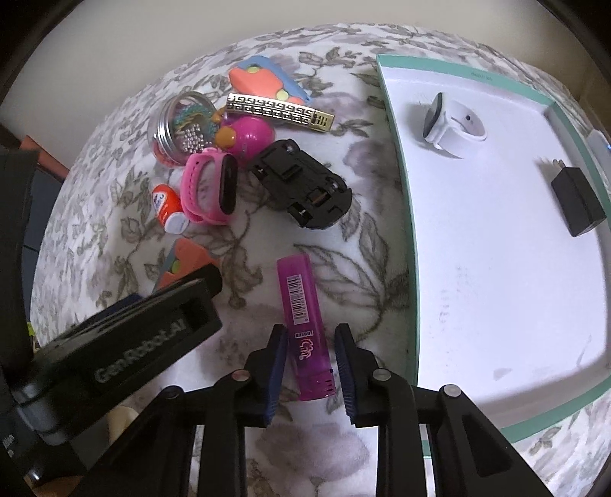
(1) If you trim the photo inward from its left edge, which gets cut off first, the white watch or the magenta lighter?
Solution: The magenta lighter
(2) Which direction, left or right, is a sideways-moving arm going if it passes over the magenta lighter before the white watch?
Solution: Right
(3) If paint floods the photo upward from the bottom, does the black toy car stay clear of it longer than the magenta lighter?
Solution: Yes
